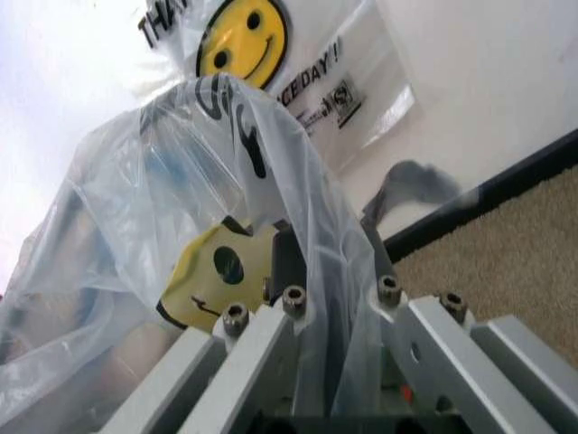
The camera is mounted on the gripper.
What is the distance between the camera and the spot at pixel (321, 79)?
37.4 centimeters from the camera.

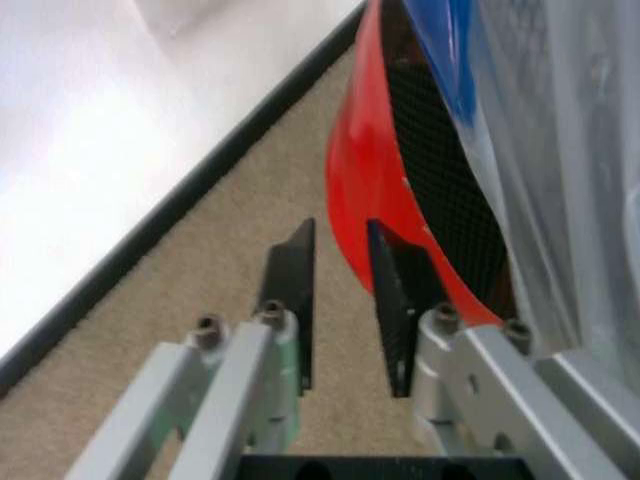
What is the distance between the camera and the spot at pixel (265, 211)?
52.2 centimeters from the camera.

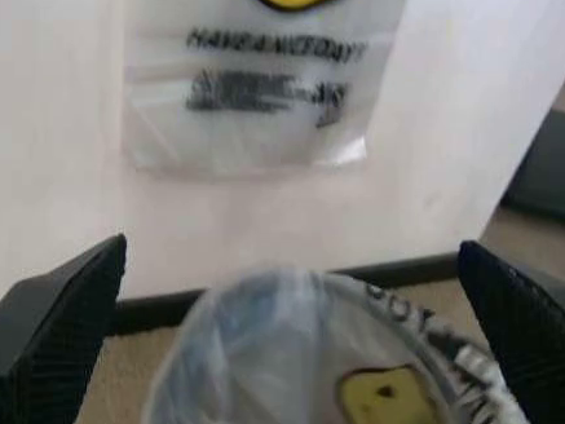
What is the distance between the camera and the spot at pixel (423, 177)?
67.1 centimeters from the camera.

